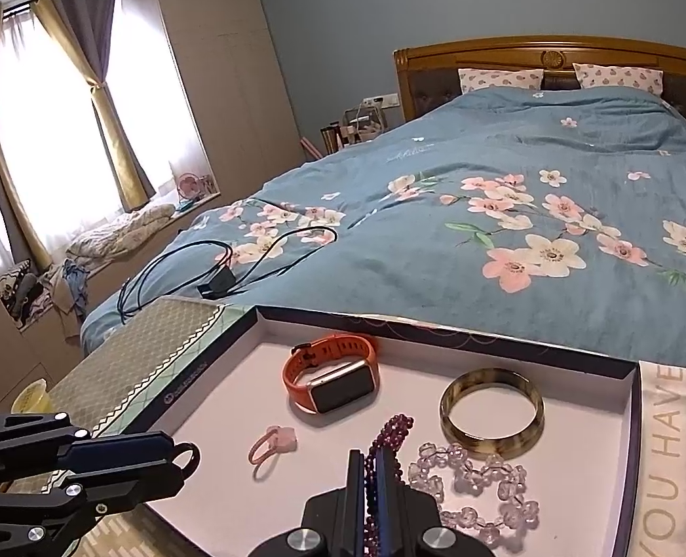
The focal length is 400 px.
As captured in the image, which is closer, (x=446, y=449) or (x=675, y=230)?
(x=446, y=449)

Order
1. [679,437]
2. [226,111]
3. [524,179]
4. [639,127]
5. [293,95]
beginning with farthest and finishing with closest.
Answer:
[293,95], [226,111], [639,127], [524,179], [679,437]

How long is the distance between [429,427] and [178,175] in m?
2.802

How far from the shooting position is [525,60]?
170.3cm

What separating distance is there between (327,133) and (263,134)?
1.689ft

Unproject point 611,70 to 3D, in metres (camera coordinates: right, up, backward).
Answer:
(1.168, 1.037, -1.363)

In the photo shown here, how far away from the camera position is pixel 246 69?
2.473 meters

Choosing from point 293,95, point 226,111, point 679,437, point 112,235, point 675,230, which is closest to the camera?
point 679,437

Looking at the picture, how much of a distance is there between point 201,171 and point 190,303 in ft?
7.441

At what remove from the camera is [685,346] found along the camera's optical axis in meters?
0.293

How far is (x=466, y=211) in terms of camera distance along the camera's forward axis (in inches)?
23.33

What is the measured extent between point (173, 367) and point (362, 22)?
8.334ft

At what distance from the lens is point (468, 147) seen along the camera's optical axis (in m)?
0.968

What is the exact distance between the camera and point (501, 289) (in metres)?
0.434

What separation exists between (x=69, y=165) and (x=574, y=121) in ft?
8.656

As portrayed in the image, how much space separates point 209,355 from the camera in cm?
30.7

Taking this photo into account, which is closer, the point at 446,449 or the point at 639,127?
the point at 446,449

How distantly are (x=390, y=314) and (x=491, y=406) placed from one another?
0.260 metres

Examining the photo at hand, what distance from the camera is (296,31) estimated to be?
245.8 cm

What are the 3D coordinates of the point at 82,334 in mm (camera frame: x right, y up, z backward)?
(-720, -116, -939)

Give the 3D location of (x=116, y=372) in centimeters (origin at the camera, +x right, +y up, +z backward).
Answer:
(-24.7, -8.9, -37.8)

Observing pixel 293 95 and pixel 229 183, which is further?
pixel 293 95

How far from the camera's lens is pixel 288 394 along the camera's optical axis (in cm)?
27.8
